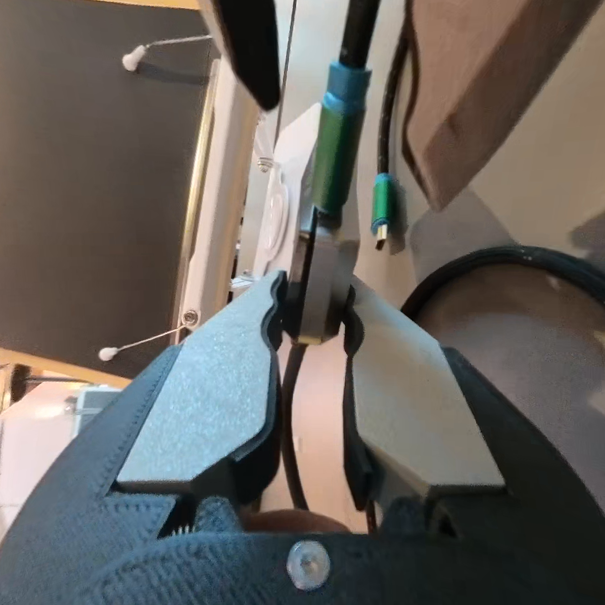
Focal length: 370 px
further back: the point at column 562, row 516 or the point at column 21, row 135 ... point at column 21, row 135
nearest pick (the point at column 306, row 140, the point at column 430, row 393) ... point at column 430, row 393
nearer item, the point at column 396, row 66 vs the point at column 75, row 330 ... point at column 396, row 66
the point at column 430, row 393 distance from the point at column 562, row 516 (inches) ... 1.2
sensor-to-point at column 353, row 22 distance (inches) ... 3.0
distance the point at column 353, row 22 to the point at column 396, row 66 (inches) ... 6.6
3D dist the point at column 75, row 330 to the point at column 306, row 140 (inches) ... 10.6
